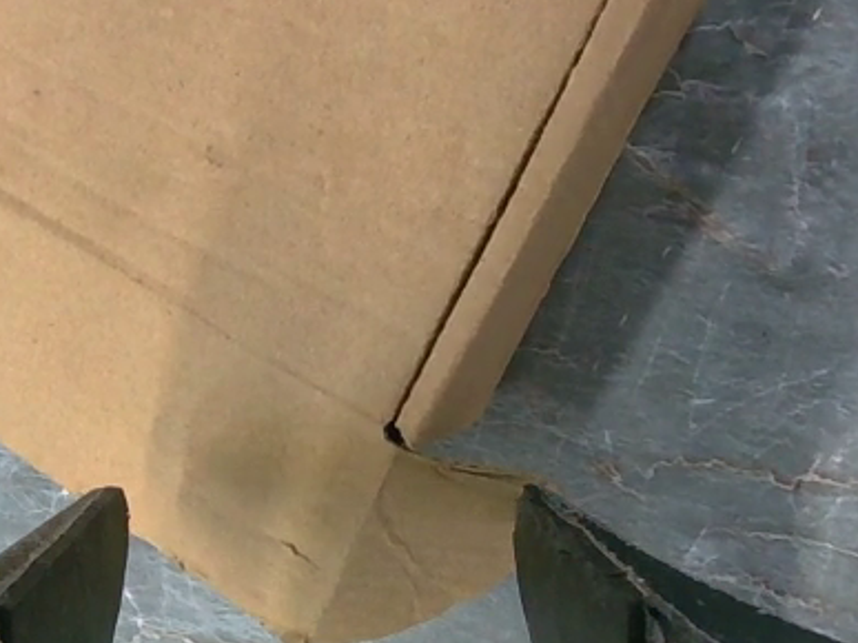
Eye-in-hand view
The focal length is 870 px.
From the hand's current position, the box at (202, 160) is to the left.
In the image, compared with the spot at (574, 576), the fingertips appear higher.
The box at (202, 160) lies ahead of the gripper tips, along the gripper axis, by 4.6 cm.
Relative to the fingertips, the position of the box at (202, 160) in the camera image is higher.
